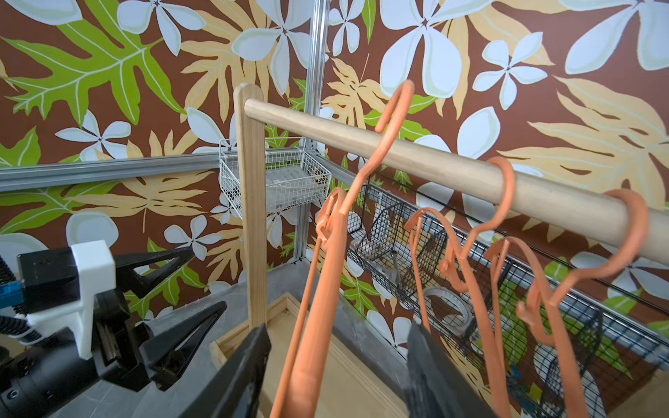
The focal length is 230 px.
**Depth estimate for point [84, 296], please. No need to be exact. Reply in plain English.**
The camera is separated from point [84, 296] by 17cm.

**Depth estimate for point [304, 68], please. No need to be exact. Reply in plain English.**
The camera is separated from point [304, 68] by 68cm.

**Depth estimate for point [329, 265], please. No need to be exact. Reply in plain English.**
The camera is separated from point [329, 265] by 10cm.

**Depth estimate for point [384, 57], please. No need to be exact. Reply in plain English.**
The camera is separated from point [384, 57] by 52cm.

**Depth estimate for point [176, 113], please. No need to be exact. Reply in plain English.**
The camera is separated from point [176, 113] by 51cm.

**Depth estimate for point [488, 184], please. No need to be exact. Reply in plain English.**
The camera is separated from point [488, 184] by 19cm.

